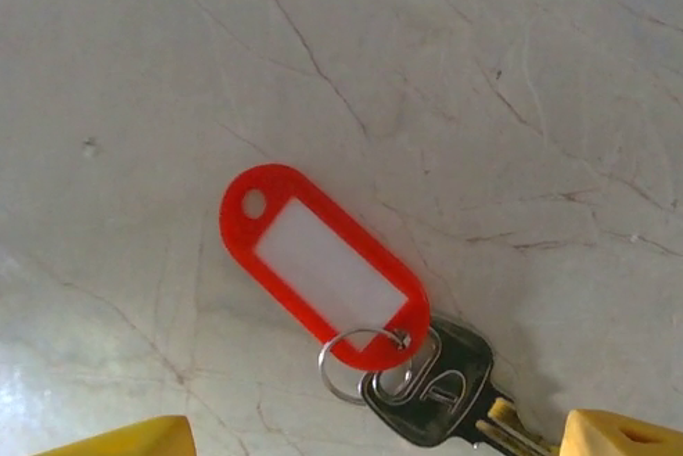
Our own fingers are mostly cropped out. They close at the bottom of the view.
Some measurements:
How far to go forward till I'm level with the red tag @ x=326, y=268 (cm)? 2.6 cm
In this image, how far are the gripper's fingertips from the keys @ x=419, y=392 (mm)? 16 mm
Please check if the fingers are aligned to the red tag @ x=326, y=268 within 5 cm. yes
